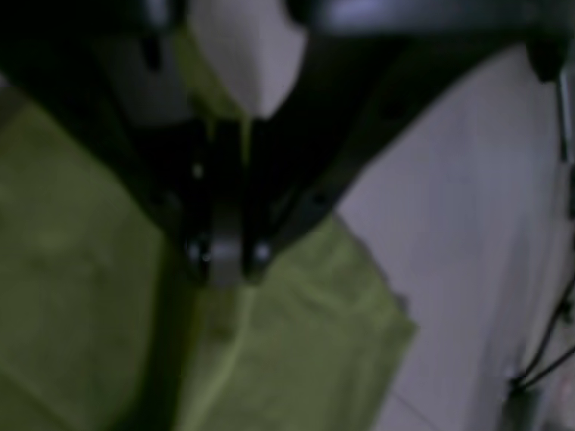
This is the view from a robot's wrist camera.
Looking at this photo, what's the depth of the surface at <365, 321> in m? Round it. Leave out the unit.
0.25
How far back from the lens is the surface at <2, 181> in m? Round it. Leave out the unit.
0.10
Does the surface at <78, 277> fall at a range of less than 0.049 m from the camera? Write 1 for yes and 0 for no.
0
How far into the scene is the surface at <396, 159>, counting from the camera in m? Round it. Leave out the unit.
0.28
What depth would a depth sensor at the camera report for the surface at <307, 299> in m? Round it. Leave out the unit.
0.21
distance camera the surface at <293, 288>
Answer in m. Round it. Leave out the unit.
0.20
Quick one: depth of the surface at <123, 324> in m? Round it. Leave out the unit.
0.13
